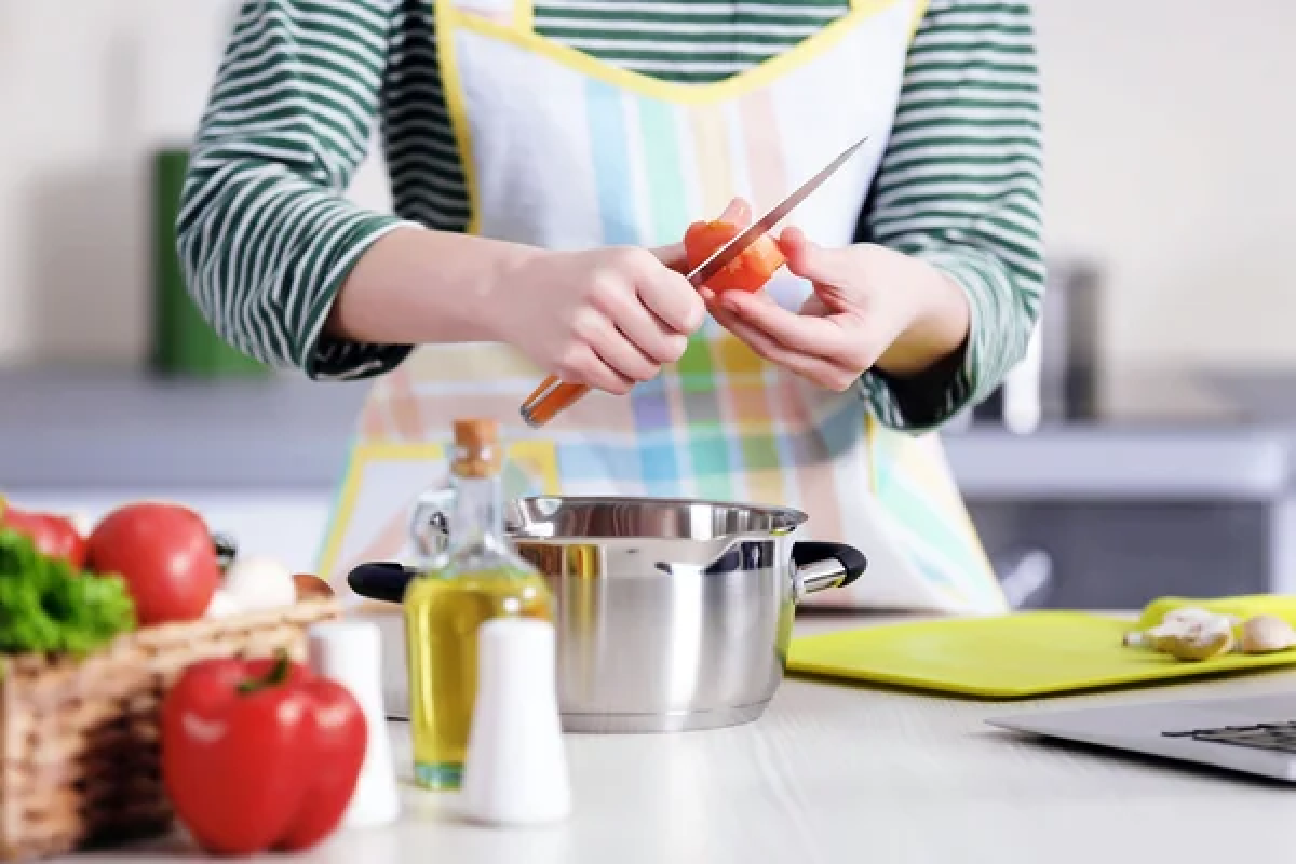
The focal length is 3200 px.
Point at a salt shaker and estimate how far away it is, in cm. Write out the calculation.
Position in the image: (515, 729)
Edge pixels: (515, 618), (515, 824)
Size in the image = 824 - 618 = 206 px
Actual size: about 9.4 cm
Depth = focal length * actual size / size in the image = 3200 * 9.4 / 206 = 146.0 cm
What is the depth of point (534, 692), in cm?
146.4
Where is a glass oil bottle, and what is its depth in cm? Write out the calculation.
Position in the image: (461, 605)
Edge pixels: (430, 787), (495, 424)
Size in the image = sqrt((495 - 430)^2 + (787 - 424)^2) = 369 px
Actual size: about 17.6 cm
Depth = focal length * actual size / size in the image = 3200 * 17.6 / 369 = 152.6 cm
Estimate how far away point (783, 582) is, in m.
1.718
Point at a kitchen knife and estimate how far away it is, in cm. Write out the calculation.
Position in the image: (698, 277)
Edge pixels: (525, 420), (867, 139)
Size in the image = sqrt((867 - 525)^2 + (420 - 139)^2) = 443 px
Actual size: about 25.8 cm
Depth = focal length * actual size / size in the image = 3200 * 25.8 / 443 = 186.4 cm
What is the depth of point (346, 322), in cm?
210.3
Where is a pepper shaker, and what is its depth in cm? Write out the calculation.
Position in the image: (366, 685)
Edge pixels: (344, 621), (383, 824)
Size in the image = sqrt((383 - 344)^2 + (824 - 621)^2) = 207 px
Actual size: about 9.6 cm
Depth = focal length * actual size / size in the image = 3200 * 9.6 / 207 = 148.4 cm
